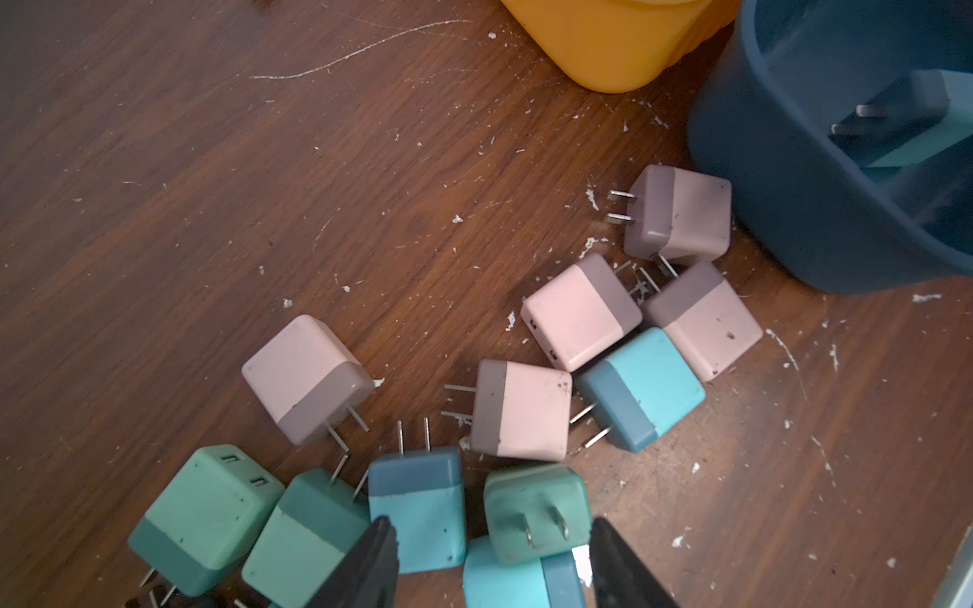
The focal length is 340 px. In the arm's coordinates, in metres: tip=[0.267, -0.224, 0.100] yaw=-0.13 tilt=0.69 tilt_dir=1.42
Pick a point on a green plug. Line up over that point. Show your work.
Green plug: pixel (535, 497)
Where the gripper would land: (485, 489)
Error right in the image ≈ 0.019 m
Error up in the image ≈ -0.002 m
Image right, in the arm's axes = (cos(yaw), sin(yaw)) = (cos(-0.13), sin(-0.13)) = (0.992, -0.130)
Image up, in the arm's axes = (-sin(yaw), cos(yaw)) = (0.130, 0.992)
Move = error right × image right + error up × image up = 0.019 × (0.992, -0.130) + (-0.002) × (0.130, 0.992) = (0.019, -0.004) m
New position = tip + move = (0.267, -0.224) + (0.019, -0.004) = (0.286, -0.228) m
Length of the move = √(0.019² + (-0.004)²) = 0.019 m
Lined up before the move (within 0.02 m)? 0.019 < 0.02, so yes
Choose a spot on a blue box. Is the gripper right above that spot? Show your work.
Blue box: pixel (413, 480)
Where the gripper would land: (485, 489)
Error right in the image ≈ -0.032 m
Error up in the image ≈ 0.002 m
Image right, in the arm's axes = (cos(yaw), sin(yaw)) = (cos(-0.13), sin(-0.13)) = (0.992, -0.130)
Image up, in the arm's axes = (-sin(yaw), cos(yaw)) = (0.130, 0.992)
Move = error right × image right + error up × image up = -0.032 × (0.992, -0.130) + 0.002 × (0.130, 0.992) = (-0.031, 0.006) m
New position = tip + move = (0.267, -0.224) + (-0.031, 0.006) = (0.236, -0.218) m
Length of the move = √((-0.031)² + 0.006²) = 0.032 m
Lined up (within 0.02 m)? 0.032 ≥ 0.02, so no
